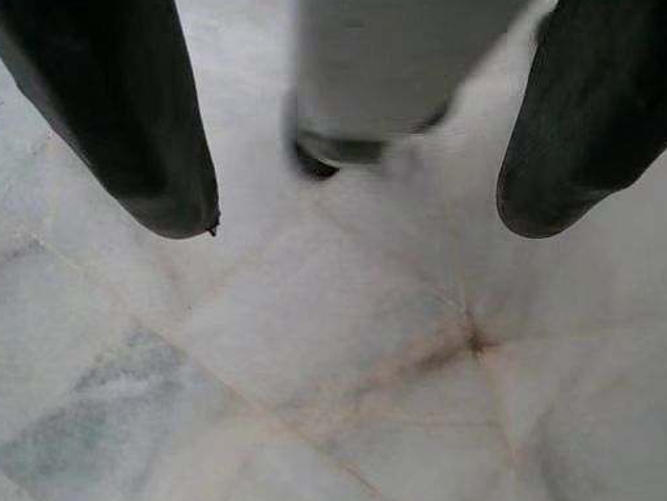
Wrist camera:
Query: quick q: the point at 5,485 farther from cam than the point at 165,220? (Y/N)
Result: Y.
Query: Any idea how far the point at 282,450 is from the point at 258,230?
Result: 26.5 cm.
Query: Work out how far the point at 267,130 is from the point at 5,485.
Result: 52.8 cm.
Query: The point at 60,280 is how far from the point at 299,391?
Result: 31.1 cm.
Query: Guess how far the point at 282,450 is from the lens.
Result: 61.8 cm.
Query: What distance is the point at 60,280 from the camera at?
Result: 61.8 cm.
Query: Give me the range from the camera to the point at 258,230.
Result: 61.9 cm.
